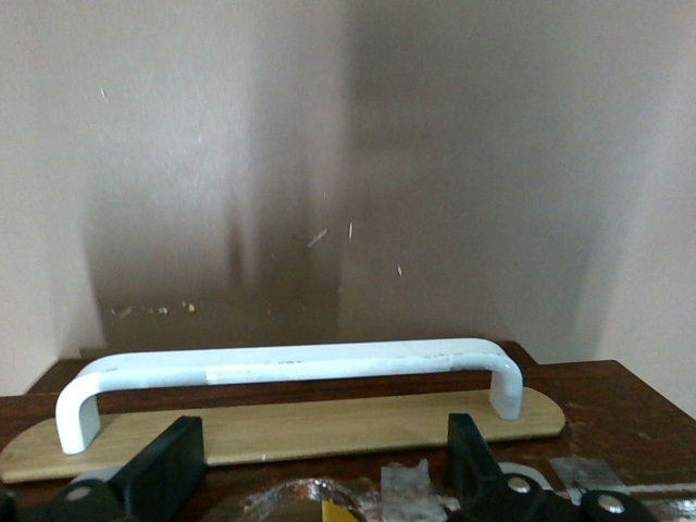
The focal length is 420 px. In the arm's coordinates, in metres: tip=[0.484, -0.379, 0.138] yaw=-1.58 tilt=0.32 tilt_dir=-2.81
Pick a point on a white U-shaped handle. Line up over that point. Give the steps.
White U-shaped handle: pixel (288, 368)
Spot straight below the gripper: (313, 276)
Error right in the image ≈ -0.013 m
Error up in the image ≈ 0.018 m (measured in the arm's xy plane; from this camera angle, the point appears below the landing spot)
Image right, in the arm's axes = (cos(yaw), sin(yaw)) = (cos(-1.58), sin(-1.58)) = (-0.009, -1.000)
Image up, in the arm's axes = (-sin(yaw), cos(yaw)) = (1.000, -0.009)
Move = error right · image right + error up · image up = -0.013 · (-0.009, -1.000) + 0.018 · (1.000, -0.009) = (0.018, 0.013) m
Target = tip + move = (0.484, -0.379) + (0.018, 0.013) = (0.502, -0.366) m
Length of the move = √(0.018² + 0.013²) = 0.022 m
Lined up before moving (within 0.02 m)? 0.022 ≥ 0.02, so no
